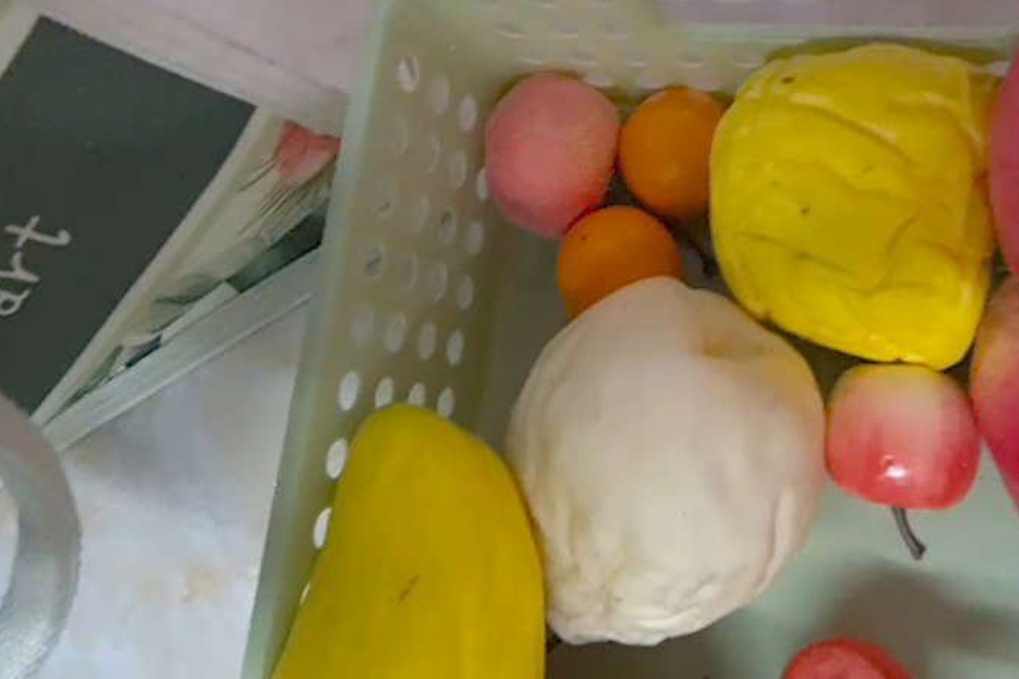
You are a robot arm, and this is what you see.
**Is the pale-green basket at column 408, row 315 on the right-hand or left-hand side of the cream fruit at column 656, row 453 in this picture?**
Left

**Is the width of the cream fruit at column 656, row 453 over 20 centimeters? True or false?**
False

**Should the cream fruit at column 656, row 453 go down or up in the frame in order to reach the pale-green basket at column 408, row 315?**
Up

